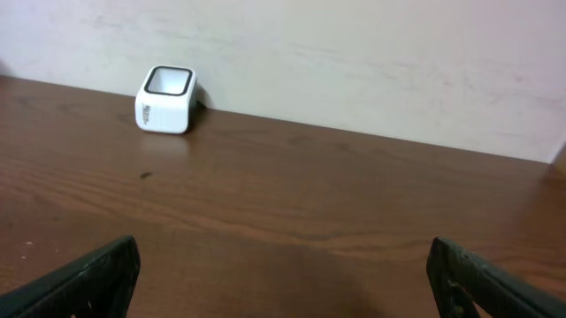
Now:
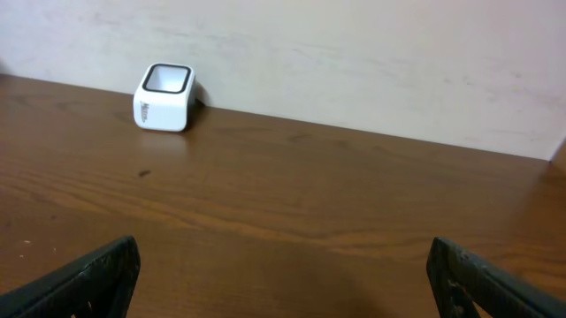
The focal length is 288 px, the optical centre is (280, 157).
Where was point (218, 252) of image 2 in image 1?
[219, 254]
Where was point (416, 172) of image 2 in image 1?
[417, 175]
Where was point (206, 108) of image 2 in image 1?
[207, 110]
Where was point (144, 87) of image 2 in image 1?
[146, 90]
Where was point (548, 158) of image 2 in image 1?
[549, 161]
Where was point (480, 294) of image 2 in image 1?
on the gripper
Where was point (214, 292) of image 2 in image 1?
[215, 294]
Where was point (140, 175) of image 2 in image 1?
[141, 177]
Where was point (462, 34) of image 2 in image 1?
[463, 37]
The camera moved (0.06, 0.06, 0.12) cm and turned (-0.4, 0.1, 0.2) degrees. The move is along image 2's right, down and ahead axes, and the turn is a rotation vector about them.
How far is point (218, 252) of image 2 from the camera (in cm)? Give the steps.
In image 1: (219, 254)
Lens distortion: small
Without the rotation = (219, 254) rotated by (0.4, -0.1, -0.2) degrees = (219, 252)
Parallax in x = 219 - 218 = 1 px, too small to triangulate
Depth by eye ≈ 29.5 cm
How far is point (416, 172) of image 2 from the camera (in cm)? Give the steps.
In image 1: (417, 175)
Lens distortion: small
Without the rotation = (417, 175) rotated by (0.4, -0.1, -0.2) degrees = (416, 172)
Parallax in x = 416 - 416 = 0 px, too small to triangulate
Depth by eye ≈ 48.1 cm
